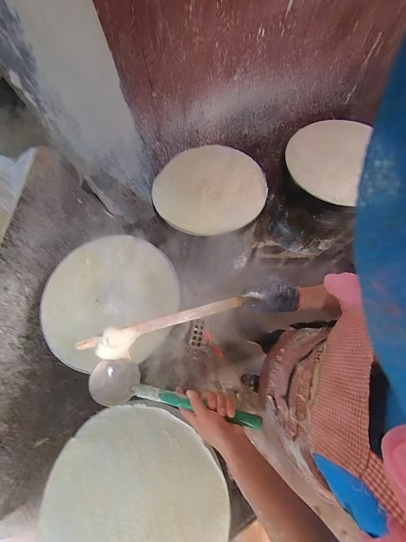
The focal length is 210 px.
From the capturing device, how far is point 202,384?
4.044 ft

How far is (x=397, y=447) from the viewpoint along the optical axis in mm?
144

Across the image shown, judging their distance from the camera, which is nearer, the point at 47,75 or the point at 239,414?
the point at 239,414

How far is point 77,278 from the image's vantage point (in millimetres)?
600

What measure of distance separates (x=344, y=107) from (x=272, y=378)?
56.53 inches

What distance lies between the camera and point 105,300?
22.47 inches

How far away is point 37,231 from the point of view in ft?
2.447

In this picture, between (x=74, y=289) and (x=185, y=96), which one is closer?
(x=74, y=289)

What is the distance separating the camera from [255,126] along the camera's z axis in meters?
1.081

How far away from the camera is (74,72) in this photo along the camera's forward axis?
26.41 inches

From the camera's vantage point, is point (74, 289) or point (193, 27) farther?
point (193, 27)

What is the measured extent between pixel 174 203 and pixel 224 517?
2.595 ft

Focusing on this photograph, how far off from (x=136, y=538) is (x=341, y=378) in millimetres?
514

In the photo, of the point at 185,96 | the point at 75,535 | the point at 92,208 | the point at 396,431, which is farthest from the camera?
the point at 92,208

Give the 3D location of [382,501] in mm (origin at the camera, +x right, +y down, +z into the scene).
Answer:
(148, 190, 170)

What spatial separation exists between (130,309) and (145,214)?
101.2 centimetres

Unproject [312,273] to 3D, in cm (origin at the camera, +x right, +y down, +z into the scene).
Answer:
(75.7, 1.7, 142.6)

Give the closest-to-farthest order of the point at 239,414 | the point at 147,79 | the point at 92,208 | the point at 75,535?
the point at 239,414, the point at 75,535, the point at 147,79, the point at 92,208

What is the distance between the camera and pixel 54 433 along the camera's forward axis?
78.7 cm

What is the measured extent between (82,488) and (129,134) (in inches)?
45.73

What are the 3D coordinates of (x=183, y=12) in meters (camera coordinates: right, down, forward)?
(-0.061, -0.810, 0.647)

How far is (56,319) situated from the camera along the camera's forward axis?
57.0 cm

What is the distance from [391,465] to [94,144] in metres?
1.186
